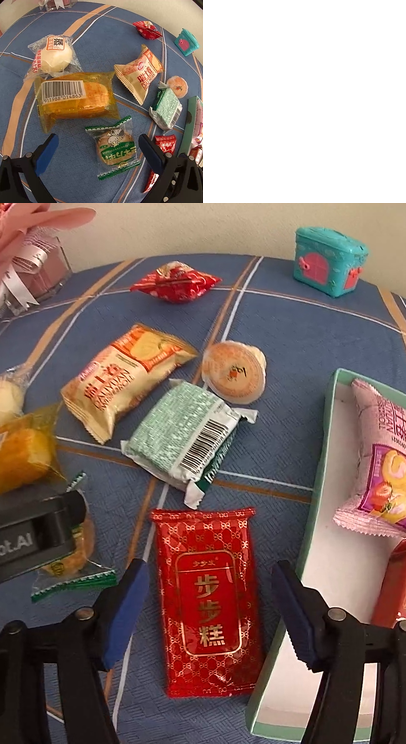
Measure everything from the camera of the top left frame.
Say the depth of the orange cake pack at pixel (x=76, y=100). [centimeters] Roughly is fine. Approx. 9 cm
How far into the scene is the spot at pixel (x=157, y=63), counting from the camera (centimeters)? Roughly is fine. Approx. 14 cm
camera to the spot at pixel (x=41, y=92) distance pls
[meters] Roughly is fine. Approx. 0.09 m
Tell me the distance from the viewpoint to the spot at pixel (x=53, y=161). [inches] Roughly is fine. Approx. 4 in
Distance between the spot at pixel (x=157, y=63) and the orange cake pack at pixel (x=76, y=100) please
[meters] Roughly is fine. Approx. 0.15 m
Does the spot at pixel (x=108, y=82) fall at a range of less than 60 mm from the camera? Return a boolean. False
